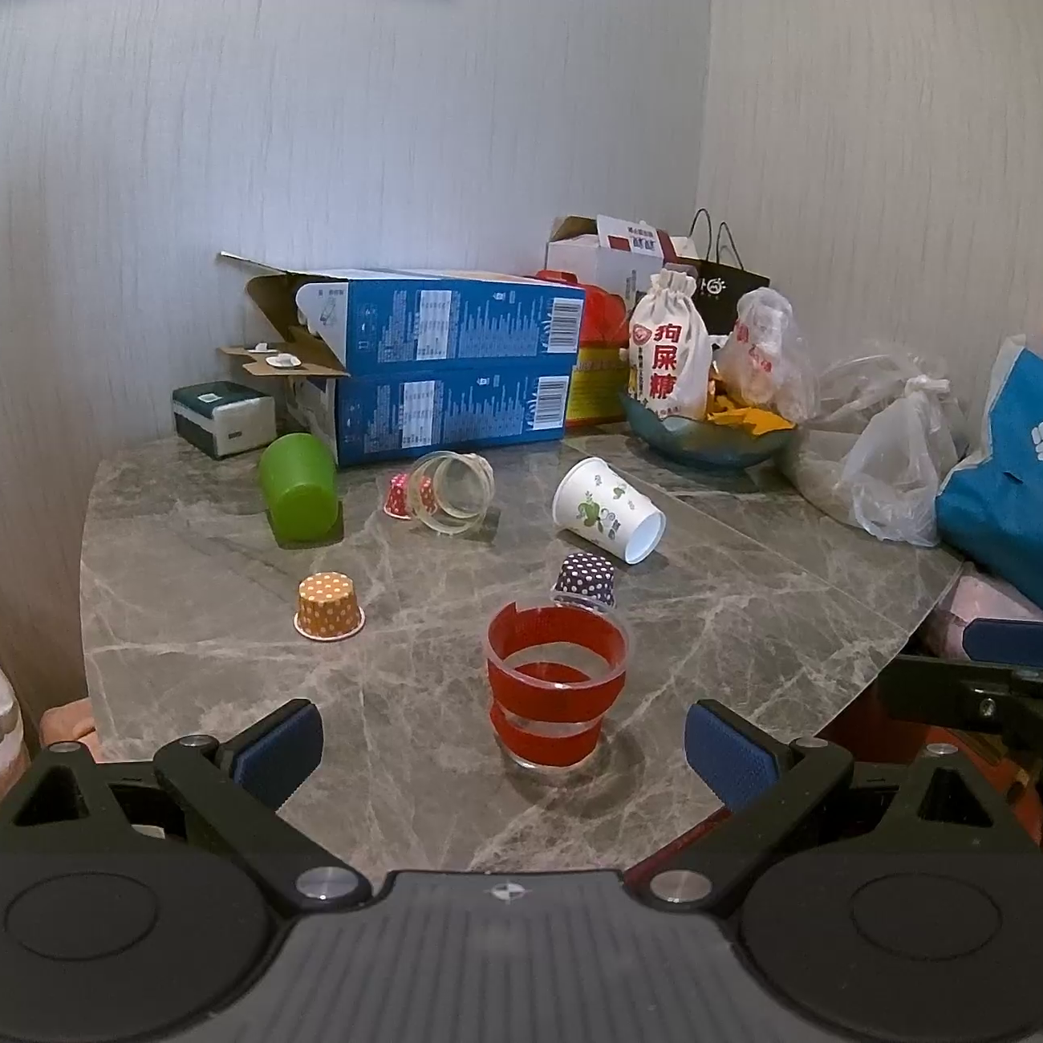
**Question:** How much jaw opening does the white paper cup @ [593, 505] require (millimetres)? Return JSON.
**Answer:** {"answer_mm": 58}

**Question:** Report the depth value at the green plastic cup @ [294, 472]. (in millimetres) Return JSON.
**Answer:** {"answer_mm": 462}

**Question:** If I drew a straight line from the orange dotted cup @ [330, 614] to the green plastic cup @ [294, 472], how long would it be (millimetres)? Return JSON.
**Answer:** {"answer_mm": 153}

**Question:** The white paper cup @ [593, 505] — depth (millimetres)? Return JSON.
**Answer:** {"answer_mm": 483}

